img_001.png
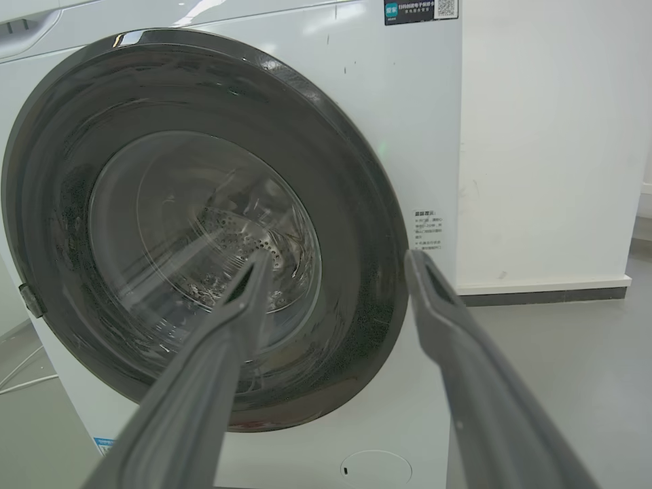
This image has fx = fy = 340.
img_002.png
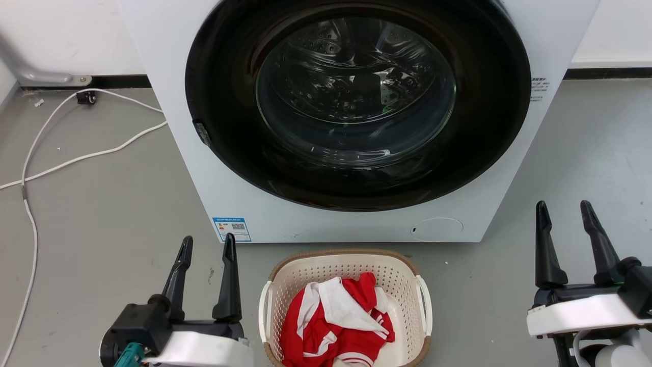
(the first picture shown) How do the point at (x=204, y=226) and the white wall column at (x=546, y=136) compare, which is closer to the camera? The point at (x=204, y=226).
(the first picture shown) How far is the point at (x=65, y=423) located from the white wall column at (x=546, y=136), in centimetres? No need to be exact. Approximately 141 centimeters.
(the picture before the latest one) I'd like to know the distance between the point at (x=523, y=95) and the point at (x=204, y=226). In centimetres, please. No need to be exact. Approximately 81 centimeters.
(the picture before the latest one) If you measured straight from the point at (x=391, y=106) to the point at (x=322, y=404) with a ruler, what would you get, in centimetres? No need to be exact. Approximately 37 centimeters.
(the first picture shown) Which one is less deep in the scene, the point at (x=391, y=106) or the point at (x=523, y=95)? The point at (x=391, y=106).
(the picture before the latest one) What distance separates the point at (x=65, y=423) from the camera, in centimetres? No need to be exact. Approximately 83 centimeters.
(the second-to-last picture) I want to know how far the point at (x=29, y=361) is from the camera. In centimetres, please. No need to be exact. Approximately 109 centimeters.
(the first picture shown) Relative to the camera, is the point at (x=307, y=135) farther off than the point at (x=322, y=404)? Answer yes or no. No.
